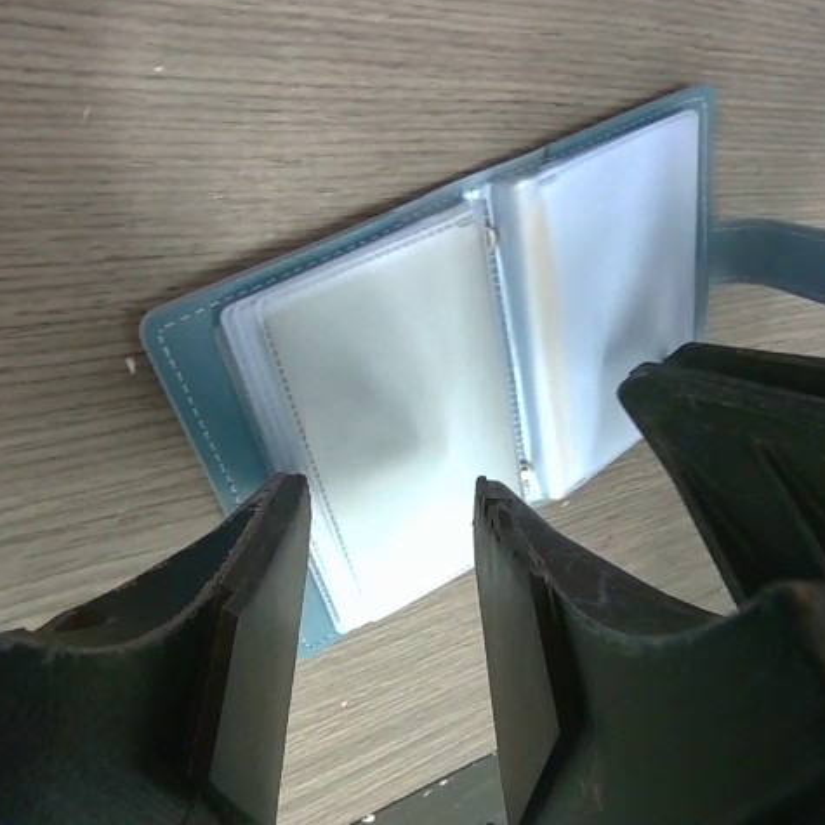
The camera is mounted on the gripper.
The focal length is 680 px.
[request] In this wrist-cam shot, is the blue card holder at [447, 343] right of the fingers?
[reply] yes
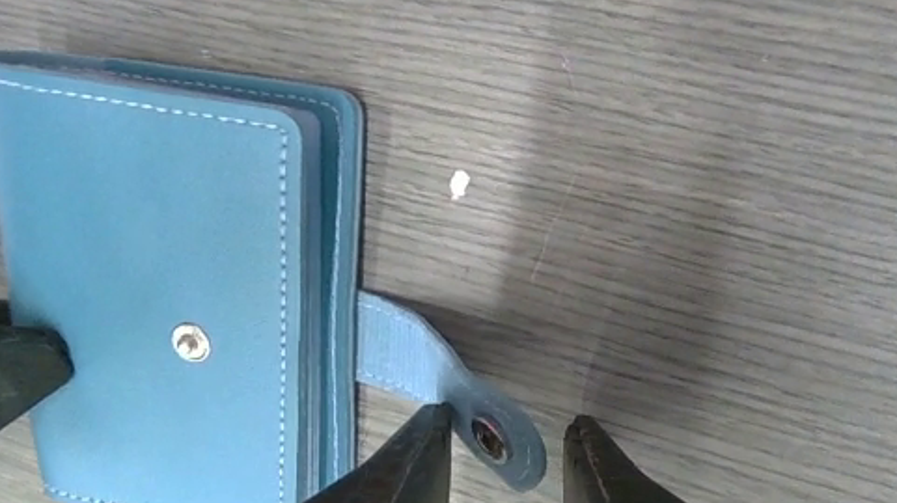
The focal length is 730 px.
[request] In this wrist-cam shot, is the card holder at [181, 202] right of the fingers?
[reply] no
